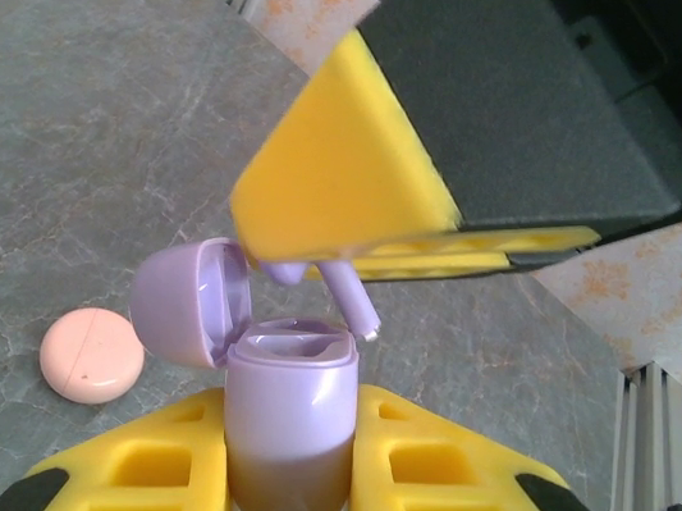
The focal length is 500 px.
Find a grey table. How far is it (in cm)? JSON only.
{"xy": [7, 115], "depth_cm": 35.0}
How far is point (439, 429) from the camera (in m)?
0.072
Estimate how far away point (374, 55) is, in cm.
7.9
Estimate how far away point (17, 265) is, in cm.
27.8
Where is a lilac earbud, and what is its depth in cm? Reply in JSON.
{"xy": [351, 300], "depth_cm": 8.9}
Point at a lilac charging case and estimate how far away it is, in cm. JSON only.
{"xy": [292, 416], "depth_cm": 6.7}
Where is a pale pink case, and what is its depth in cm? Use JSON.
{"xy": [92, 355], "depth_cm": 24.2}
